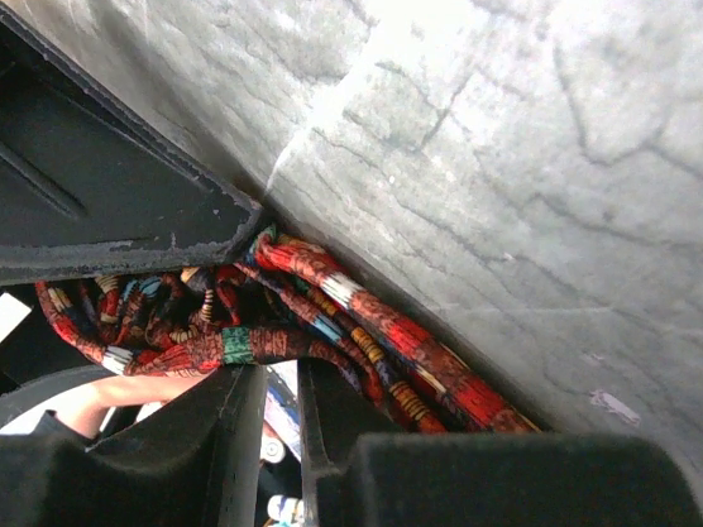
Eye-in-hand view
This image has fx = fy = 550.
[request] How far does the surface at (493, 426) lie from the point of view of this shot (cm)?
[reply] 8.5 cm
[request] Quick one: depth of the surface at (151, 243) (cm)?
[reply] 10.9 cm
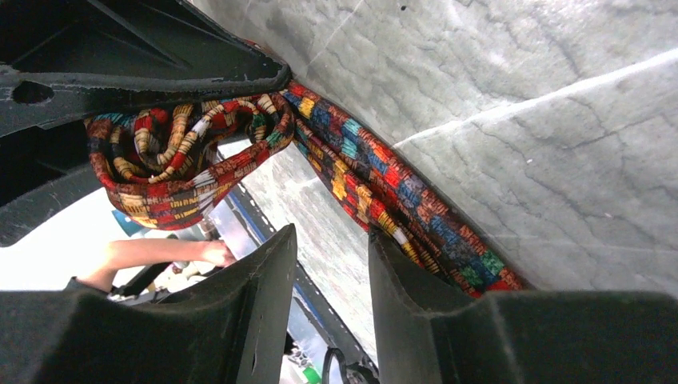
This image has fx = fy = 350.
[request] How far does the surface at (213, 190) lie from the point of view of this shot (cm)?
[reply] 12.7 cm
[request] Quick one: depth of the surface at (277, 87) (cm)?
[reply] 13.5 cm
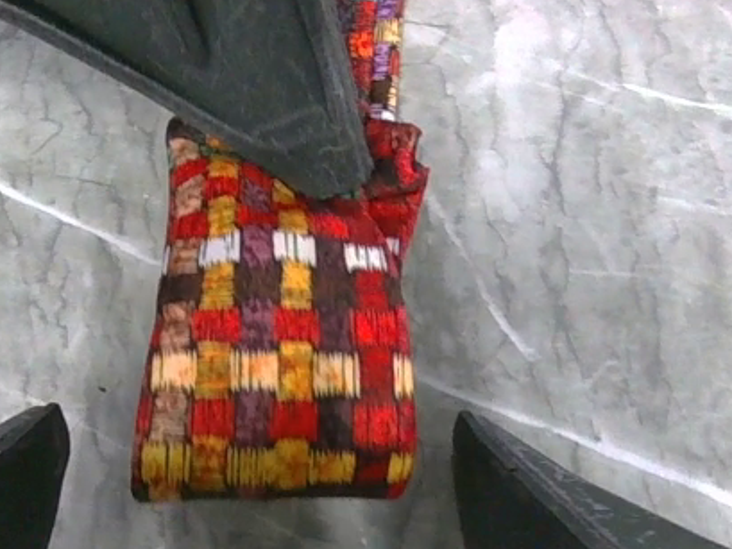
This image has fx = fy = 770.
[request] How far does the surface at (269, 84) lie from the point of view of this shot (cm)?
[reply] 13.0 cm
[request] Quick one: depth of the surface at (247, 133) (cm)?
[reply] 13.2 cm
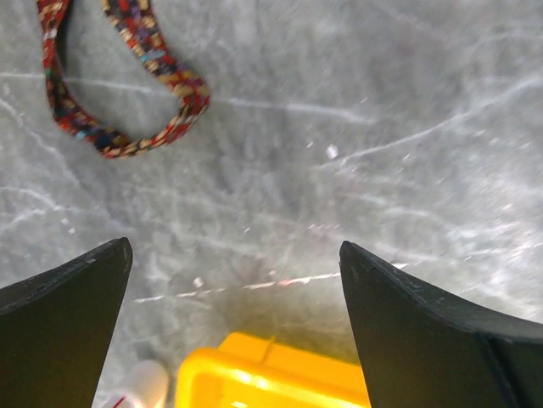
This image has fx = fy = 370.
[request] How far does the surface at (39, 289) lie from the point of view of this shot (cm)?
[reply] 8.7 cm
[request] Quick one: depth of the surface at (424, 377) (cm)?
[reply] 8.0 cm
